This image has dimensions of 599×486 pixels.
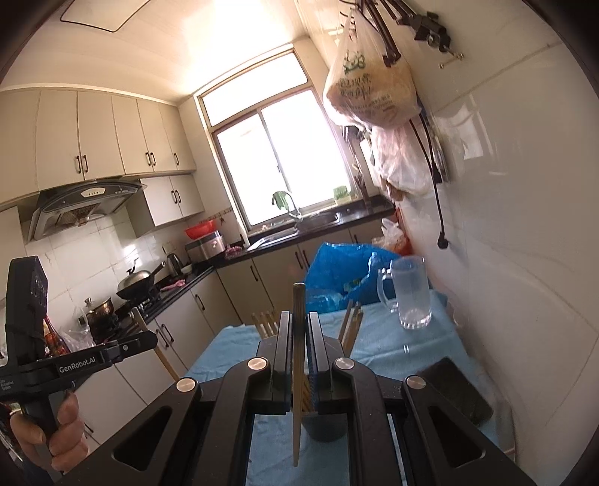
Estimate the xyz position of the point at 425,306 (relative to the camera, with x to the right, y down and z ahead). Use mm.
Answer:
(287, 105, 443)

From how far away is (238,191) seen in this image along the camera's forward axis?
7.361 feet

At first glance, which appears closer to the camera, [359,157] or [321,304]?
[321,304]

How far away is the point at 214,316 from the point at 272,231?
37.53 inches

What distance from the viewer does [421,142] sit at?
508 mm

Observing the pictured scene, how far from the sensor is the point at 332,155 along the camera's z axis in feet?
6.299

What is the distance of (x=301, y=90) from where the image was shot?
5.729ft

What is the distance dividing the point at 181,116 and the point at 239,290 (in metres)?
2.003

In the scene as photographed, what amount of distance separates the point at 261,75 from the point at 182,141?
1.061m

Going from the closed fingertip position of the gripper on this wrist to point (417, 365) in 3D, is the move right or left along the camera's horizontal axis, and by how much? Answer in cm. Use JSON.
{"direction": "right", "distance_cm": 23.0}

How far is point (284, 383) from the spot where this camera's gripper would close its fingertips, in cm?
5.8

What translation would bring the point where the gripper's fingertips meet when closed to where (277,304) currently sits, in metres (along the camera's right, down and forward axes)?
(-0.141, 0.324, 1.667)

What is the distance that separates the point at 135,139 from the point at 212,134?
0.910 m

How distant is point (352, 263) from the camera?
0.877 m

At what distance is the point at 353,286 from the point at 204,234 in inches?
64.47

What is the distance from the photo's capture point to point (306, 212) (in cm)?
214.5

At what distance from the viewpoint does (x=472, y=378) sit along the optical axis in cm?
25.9

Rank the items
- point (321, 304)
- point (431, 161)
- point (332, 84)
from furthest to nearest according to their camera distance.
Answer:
point (321, 304), point (431, 161), point (332, 84)

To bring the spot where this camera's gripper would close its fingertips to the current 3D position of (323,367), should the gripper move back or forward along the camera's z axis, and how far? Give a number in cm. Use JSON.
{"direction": "back", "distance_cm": 5.2}

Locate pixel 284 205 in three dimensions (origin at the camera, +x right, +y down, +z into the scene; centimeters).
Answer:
(-9.1, -44.5, 188.7)

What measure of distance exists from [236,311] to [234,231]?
0.807m

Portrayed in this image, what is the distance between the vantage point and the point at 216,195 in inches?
85.65

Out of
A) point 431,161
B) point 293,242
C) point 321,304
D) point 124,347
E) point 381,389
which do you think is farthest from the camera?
point 293,242

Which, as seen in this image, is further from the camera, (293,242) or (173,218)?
(173,218)

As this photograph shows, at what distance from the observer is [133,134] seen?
131.4 cm

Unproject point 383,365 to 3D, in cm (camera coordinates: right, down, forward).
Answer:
(17.5, 21.1, 39.5)

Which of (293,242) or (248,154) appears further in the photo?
(248,154)
